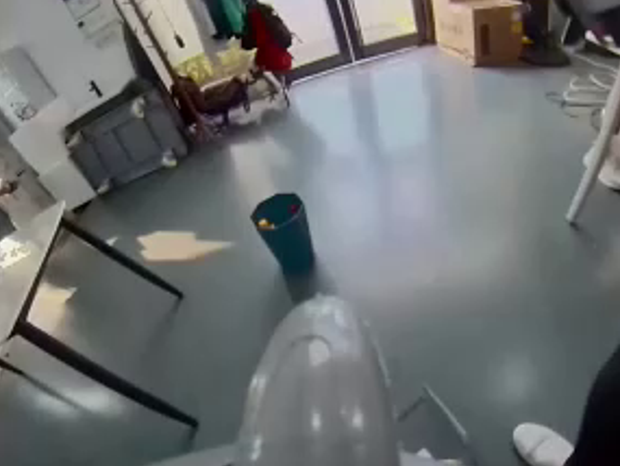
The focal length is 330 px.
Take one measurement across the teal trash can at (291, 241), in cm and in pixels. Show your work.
Real size: about 35.6 cm
Endpoints: (269, 196), (308, 274)
Size in the image = sqrt((308 - 269)^2 + (274 - 196)^2) = 87 px
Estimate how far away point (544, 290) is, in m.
0.911
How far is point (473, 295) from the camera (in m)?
1.009
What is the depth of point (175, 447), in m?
1.040
